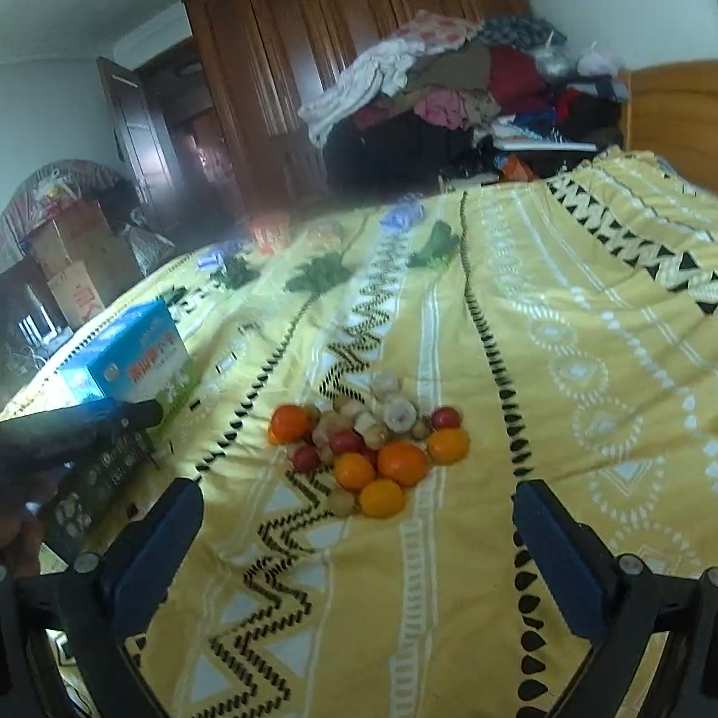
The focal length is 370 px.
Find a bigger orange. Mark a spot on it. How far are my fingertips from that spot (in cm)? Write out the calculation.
Where the fingertips would meet: pixel (355, 485), depth: about 12.9 cm
Bigger orange: pixel (404, 464), depth: about 32.2 cm
Ahead = object depth - fingertip depth = 32.2 - 12.9 = 19.3 cm
Right of the fingertips: about 4.5 cm
Down from the fingertips: about 3.6 cm
Distance = sqrt(ahead^2 + right^2 + down^2) = sqrt(19.3^2 + 4.5^2 + 3.6^2) = 20.1 cm
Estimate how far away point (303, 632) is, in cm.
22.0
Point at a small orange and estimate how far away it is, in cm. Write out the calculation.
Pixel: (380, 499)
Edge pixels: (359, 498), (404, 498)
Size in pixels = 404 - 359 = 45 px
Real size: about 3.9 cm
Distance from the camera = focal length * real size / size in pixels = 370 * 3.9 / 45 = 32.1 cm
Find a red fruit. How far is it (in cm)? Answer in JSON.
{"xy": [444, 417], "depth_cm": 35.3}
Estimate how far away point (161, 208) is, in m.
2.148
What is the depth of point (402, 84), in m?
1.169
